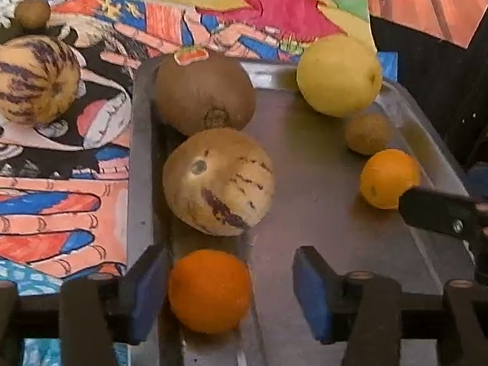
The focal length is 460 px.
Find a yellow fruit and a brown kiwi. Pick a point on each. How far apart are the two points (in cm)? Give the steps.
Yellow fruit: at (338, 83), depth ≈ 28.3 cm
Brown kiwi: at (204, 93), depth ≈ 24.0 cm
Gap across the image ≈ 8.3 cm
Depth gap = 28.3 - 24.0 = 4.3 cm
Distance = √(gap across the image² + depth gap²) = √(8.3² + 4.3²) = 9.3 cm
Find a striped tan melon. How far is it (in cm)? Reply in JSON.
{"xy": [218, 180], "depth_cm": 18.9}
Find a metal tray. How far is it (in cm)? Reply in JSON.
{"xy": [325, 216], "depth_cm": 23.7}
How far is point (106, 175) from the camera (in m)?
0.229
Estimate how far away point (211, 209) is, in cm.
18.8
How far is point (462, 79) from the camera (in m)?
0.890
